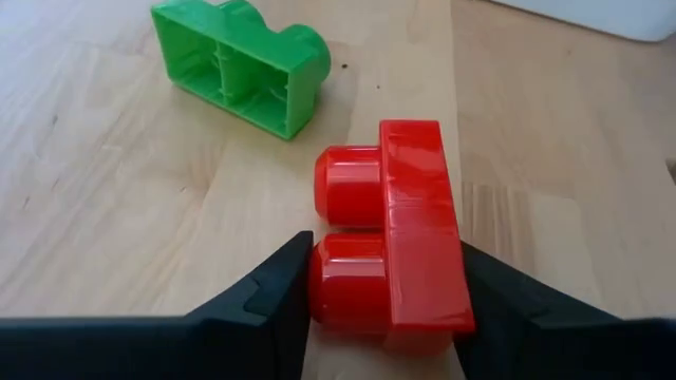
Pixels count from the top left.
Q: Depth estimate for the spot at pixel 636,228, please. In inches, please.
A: Roughly 4.9 in
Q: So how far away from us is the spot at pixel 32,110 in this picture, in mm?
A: Roughly 132 mm
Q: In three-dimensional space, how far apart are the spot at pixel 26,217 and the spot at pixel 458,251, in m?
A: Roughly 0.132 m
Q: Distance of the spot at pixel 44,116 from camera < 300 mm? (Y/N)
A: Y
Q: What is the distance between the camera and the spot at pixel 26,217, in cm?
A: Roughly 10.9 cm
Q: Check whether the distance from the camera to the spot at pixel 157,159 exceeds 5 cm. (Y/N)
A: Y
